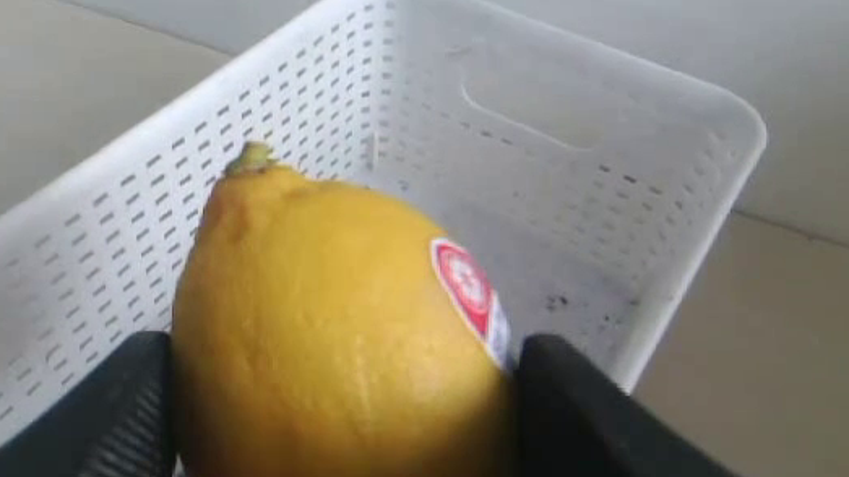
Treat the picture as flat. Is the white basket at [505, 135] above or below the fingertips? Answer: In the picture, the white basket at [505, 135] is above the fingertips.
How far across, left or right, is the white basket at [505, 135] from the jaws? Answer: Lining my fingers up with the white basket at [505, 135] takes a sideways move of 0.062 m right.
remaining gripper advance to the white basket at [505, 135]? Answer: Along the tool axis, the white basket at [505, 135] sits beyond the tool tip by 0.183 m.
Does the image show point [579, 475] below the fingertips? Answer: Yes.
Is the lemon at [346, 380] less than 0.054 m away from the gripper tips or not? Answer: Yes.
